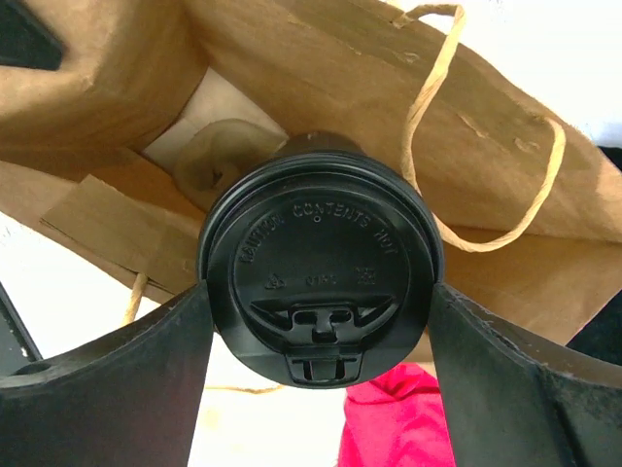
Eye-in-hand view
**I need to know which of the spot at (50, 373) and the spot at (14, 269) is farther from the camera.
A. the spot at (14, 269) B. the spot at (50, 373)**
A. the spot at (14, 269)

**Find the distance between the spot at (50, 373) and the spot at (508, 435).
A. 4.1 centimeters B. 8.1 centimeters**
B. 8.1 centimeters

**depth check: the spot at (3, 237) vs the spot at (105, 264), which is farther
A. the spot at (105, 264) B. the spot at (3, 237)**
B. the spot at (3, 237)

